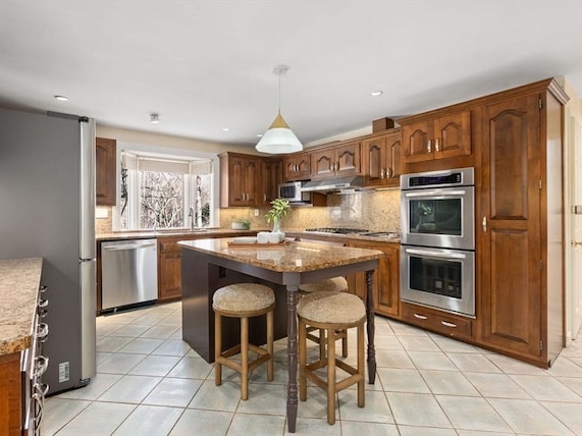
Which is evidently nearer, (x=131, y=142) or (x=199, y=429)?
(x=199, y=429)

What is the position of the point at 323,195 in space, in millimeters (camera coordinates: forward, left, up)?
(5191, -526, 377)

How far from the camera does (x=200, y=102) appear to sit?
3.43 m

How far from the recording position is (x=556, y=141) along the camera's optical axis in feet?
8.78

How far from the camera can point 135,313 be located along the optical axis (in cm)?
389

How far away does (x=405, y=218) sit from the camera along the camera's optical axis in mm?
3348

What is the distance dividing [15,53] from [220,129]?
2.50m

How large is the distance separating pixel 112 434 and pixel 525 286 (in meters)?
3.10

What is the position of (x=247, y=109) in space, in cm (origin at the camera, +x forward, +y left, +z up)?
(369, 52, 127)

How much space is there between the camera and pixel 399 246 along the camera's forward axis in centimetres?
347

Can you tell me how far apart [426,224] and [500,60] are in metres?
1.50

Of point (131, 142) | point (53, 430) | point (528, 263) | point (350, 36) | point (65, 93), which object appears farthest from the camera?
point (131, 142)

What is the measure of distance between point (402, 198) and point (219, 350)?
234cm

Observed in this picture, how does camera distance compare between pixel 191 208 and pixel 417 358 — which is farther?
pixel 191 208

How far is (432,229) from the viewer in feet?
10.4

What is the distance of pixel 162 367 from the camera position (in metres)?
2.51

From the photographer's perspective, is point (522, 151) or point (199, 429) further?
point (522, 151)

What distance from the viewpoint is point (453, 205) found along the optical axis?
3.00 meters

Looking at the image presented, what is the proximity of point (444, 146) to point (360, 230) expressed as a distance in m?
1.85

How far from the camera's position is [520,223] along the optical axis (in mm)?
2635

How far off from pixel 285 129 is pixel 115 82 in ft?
5.59

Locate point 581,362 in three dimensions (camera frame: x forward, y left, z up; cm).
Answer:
(268, -239, -119)

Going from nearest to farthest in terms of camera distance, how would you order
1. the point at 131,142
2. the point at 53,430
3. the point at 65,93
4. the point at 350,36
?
the point at 53,430 < the point at 350,36 < the point at 65,93 < the point at 131,142
